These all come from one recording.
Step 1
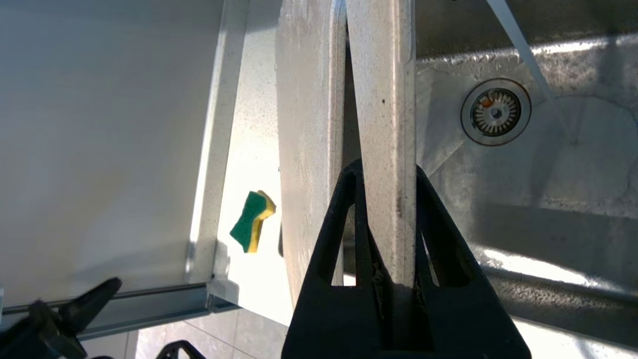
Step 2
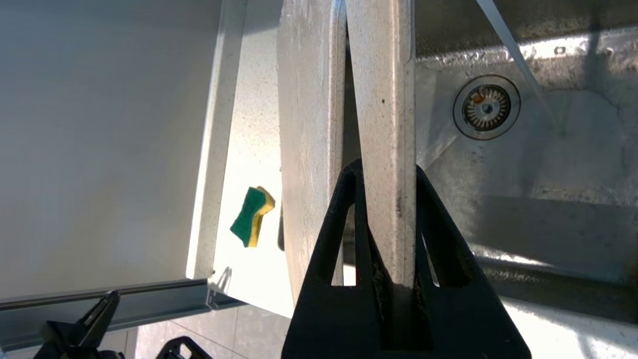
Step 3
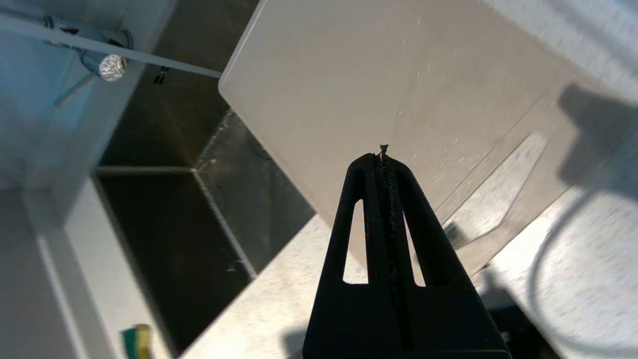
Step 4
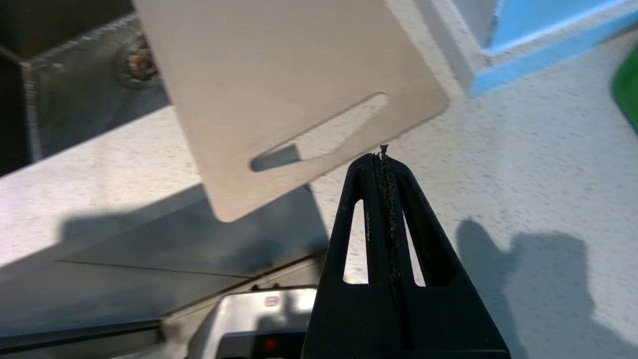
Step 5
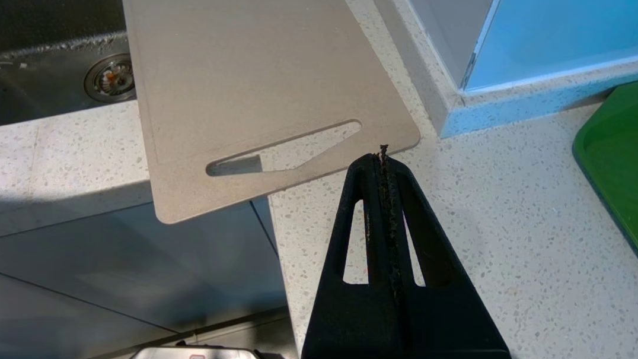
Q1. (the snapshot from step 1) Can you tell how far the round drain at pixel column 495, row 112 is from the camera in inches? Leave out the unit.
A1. 25

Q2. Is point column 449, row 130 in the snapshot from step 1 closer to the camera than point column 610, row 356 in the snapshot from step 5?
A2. nope

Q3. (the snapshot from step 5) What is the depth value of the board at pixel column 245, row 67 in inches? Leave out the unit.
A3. 16

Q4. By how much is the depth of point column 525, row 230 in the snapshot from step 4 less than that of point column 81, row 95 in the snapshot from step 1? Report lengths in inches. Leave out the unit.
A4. 10

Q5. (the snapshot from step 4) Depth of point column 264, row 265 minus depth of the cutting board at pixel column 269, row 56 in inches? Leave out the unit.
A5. 26

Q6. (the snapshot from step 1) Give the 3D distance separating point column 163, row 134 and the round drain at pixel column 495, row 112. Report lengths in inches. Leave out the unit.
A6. 23

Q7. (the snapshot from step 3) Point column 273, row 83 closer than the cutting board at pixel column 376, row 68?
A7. nope

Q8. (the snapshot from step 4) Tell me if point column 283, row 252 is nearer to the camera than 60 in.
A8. yep

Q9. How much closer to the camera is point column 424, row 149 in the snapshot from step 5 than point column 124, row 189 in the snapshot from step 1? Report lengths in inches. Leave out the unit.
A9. 11

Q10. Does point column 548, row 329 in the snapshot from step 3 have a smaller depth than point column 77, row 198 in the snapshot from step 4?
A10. yep

